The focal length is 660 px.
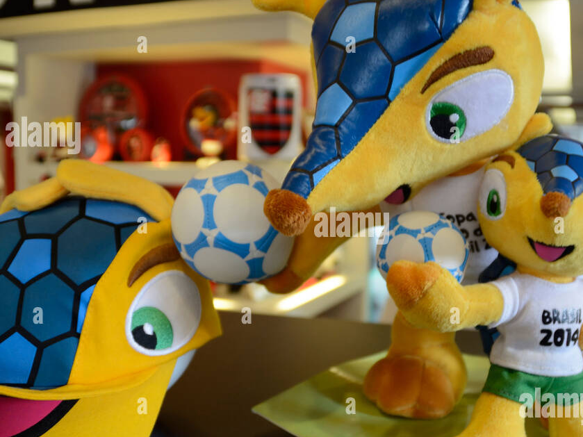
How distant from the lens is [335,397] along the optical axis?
668 millimetres

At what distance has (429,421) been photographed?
609 millimetres

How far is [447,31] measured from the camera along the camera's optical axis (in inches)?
19.1

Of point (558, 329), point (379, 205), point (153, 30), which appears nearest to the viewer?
point (558, 329)

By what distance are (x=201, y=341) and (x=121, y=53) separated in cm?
167

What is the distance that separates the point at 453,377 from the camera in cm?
63

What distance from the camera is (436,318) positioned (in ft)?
1.45

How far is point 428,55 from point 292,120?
1.25 meters

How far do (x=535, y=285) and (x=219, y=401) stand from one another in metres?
0.36

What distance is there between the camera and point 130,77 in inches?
87.8

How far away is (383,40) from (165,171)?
4.91 ft

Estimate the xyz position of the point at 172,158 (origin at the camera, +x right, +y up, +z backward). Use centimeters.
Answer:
(-38, 19, -220)

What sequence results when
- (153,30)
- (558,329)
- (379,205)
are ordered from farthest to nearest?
(153,30), (379,205), (558,329)

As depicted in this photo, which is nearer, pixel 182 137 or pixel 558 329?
pixel 558 329

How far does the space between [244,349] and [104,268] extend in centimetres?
39

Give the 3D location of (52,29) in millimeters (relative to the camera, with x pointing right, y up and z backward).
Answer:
(-701, 555, -2074)

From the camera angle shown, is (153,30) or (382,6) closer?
(382,6)

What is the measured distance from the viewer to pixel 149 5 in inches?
69.2

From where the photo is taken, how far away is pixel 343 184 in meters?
0.46

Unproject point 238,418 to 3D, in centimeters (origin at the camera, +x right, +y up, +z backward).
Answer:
(-5, -19, -64)

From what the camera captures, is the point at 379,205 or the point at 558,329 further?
the point at 379,205

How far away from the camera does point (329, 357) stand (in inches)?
33.6

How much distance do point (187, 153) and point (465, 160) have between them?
65.6 inches
